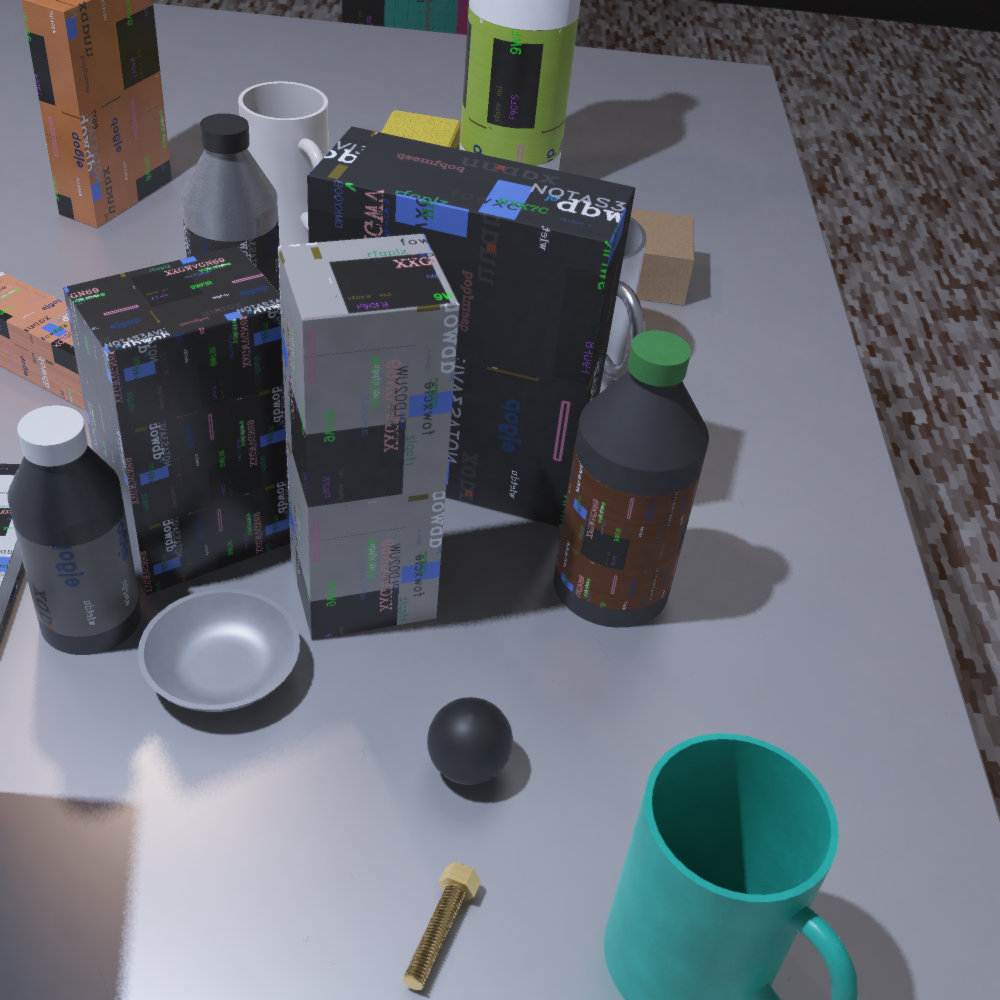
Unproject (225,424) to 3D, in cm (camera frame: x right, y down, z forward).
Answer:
(-14.4, -4.0, 64.2)

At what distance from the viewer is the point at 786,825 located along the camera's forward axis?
1.706ft

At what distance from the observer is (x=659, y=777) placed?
49.9 centimetres

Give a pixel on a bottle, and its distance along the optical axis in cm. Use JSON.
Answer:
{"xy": [73, 536], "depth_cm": 59.6}

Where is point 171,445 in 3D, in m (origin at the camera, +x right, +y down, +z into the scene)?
(-0.170, -0.028, 0.630)

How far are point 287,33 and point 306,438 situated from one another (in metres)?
0.853

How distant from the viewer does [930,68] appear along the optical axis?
3464mm

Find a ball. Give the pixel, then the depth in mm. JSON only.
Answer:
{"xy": [470, 740], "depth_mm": 586}

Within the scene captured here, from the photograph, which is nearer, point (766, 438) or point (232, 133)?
point (232, 133)

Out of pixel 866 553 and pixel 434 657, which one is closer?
pixel 434 657

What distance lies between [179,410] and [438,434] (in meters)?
0.135

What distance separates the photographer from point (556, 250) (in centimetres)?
63.3

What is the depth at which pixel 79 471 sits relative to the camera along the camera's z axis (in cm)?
58.8

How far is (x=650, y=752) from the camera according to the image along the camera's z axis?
0.637 m

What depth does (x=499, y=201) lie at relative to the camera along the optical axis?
2.108ft

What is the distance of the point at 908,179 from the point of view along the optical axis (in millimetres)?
2935

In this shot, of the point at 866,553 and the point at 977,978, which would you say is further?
the point at 866,553

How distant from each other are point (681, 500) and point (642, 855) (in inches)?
8.53

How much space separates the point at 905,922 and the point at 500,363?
13.98 inches
